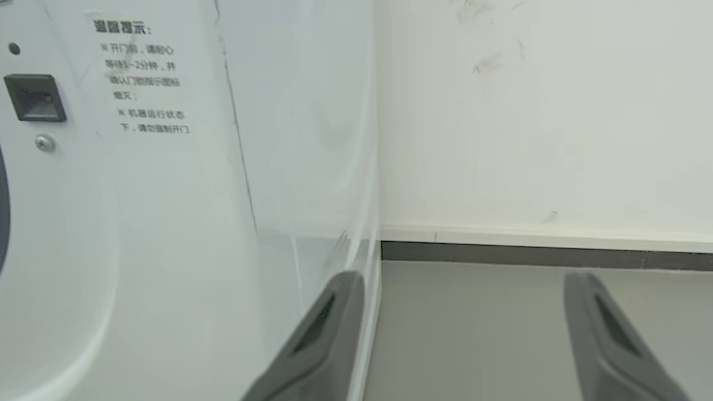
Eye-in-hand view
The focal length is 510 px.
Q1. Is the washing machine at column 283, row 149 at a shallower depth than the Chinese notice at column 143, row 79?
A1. nope

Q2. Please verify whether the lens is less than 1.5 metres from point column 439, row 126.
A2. yep

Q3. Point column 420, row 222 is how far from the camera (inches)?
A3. 37.6 inches

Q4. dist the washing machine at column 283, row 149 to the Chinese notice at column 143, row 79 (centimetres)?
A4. 9.1 centimetres

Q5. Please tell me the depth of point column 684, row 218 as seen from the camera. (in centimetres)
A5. 85.0 centimetres

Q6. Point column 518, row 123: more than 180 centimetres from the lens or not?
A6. nope

